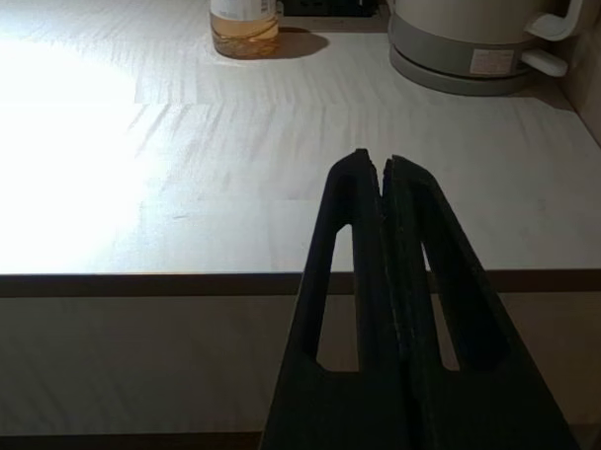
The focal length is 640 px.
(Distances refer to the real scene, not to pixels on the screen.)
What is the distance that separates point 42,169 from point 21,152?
0.095 ft

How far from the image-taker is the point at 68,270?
38.6 cm

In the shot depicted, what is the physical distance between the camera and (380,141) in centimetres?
49.0

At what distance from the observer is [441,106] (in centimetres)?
53.0

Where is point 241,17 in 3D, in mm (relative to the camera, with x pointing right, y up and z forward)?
(-52, 186, 567)

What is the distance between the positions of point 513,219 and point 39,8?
1.789 feet

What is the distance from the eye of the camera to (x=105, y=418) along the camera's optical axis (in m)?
0.47

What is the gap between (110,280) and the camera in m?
0.39

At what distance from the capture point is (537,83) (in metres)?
0.56

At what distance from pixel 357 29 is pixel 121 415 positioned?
42.7 cm

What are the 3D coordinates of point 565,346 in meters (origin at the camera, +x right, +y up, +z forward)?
(0.189, -0.086, 0.444)

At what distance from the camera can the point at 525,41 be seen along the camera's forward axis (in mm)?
514

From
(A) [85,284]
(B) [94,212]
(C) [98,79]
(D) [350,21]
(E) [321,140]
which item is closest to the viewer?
(A) [85,284]

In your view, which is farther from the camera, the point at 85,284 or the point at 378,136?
the point at 378,136

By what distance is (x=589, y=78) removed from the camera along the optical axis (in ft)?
1.62

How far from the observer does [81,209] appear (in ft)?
1.41

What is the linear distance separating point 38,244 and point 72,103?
17.4cm

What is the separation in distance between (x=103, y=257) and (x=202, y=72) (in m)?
0.24

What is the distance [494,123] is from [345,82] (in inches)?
5.38

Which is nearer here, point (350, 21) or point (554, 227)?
point (554, 227)

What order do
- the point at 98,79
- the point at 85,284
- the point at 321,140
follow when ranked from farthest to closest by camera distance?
the point at 98,79
the point at 321,140
the point at 85,284

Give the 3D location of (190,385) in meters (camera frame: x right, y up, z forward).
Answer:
(-0.075, -0.111, 0.449)

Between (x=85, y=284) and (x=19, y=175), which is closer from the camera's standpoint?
(x=85, y=284)
